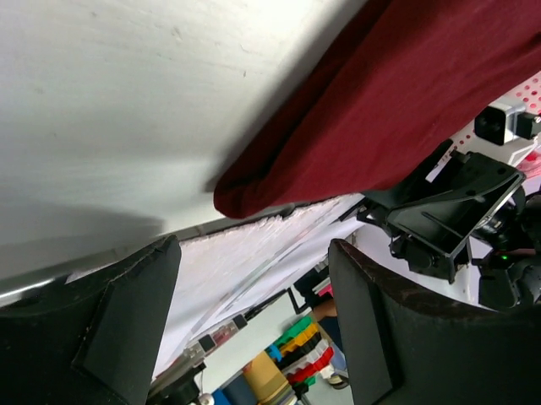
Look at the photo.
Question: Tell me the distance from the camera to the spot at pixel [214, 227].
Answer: 19.2 cm

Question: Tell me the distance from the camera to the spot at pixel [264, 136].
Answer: 13.5 cm

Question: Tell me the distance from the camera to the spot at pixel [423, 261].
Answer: 45.4 cm

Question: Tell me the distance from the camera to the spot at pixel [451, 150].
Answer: 36.6 cm

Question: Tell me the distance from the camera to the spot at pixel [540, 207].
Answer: 34.0 cm

